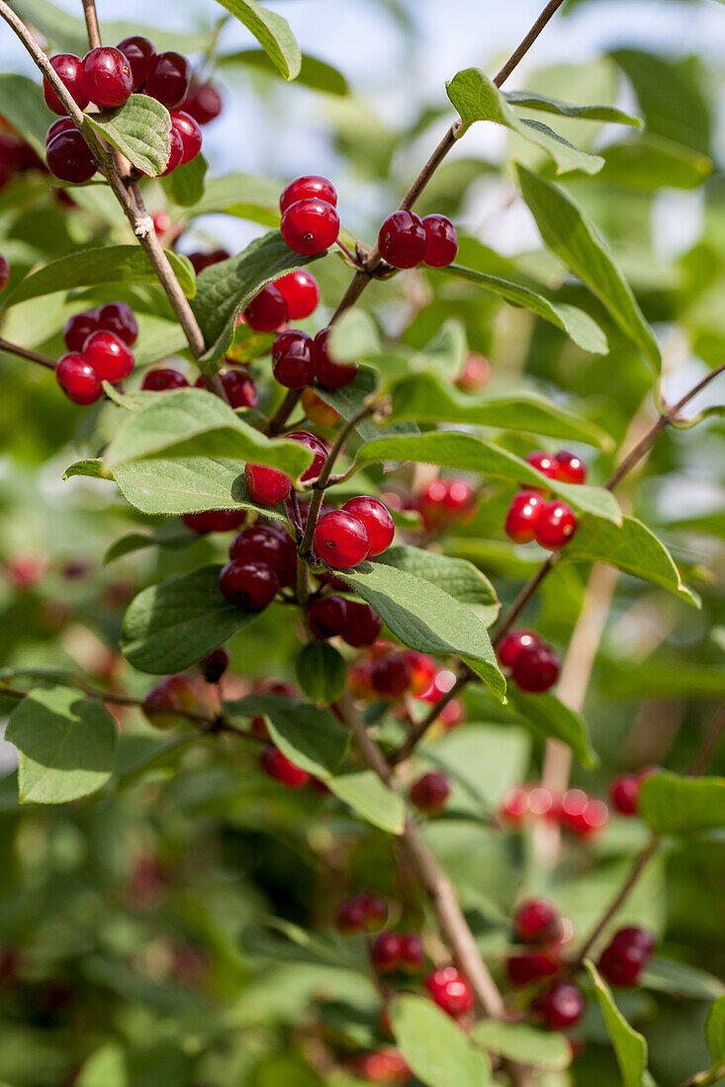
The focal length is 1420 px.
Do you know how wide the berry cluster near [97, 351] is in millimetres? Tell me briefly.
Close to 12 mm.

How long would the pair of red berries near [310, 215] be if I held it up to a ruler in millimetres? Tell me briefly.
Around 11 mm, longest side.

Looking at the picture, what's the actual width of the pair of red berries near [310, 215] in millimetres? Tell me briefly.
Looks like 8 mm.

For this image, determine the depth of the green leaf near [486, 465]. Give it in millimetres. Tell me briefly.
176 mm, roughly.

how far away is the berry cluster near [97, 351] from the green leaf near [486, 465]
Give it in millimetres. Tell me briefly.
Around 72 mm.

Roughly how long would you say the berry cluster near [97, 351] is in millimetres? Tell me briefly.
around 17 mm

